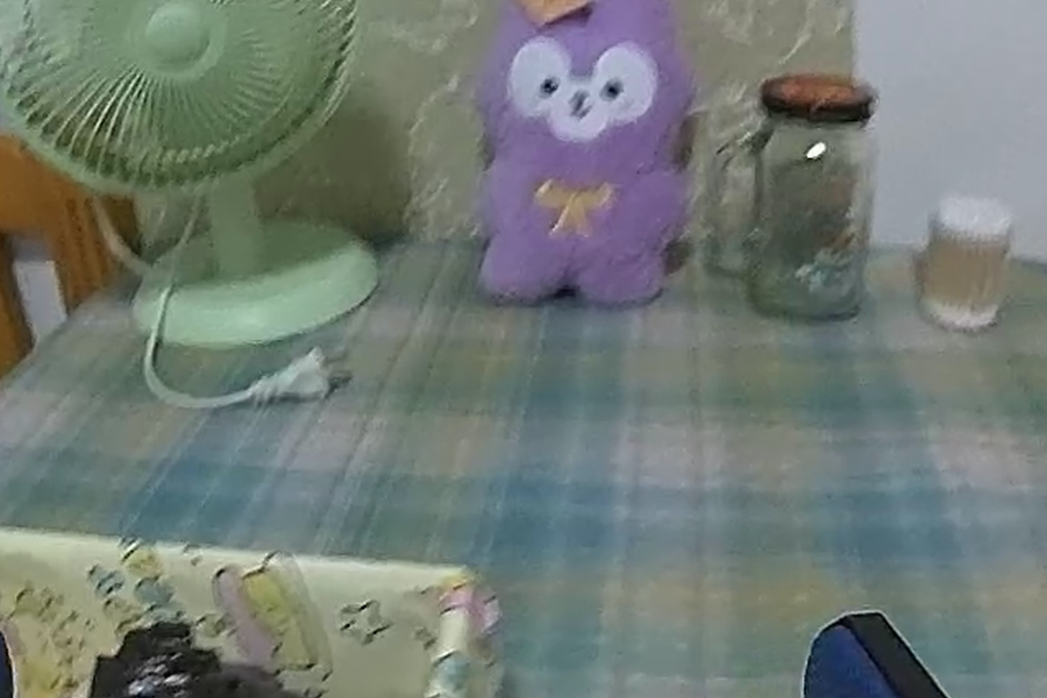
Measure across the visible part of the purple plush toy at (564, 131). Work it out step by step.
Real span ≈ 12.4 cm
Edge pixels: (486, 131), (680, 131)
Apparent span = 680 − 486 = 194 px
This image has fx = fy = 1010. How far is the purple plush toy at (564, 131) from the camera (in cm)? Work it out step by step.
Depth = focal length × real span ÷ apparent span = 1010 × 12.4 ÷ 194 = 64.6 cm
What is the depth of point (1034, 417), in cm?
47.9
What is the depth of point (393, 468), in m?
0.509
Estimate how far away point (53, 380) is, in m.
0.622
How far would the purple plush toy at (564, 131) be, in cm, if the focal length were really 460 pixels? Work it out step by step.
Depth = focal length × real span ÷ apparent span = 460 × 12.4 ÷ 194 = 29.4 cm
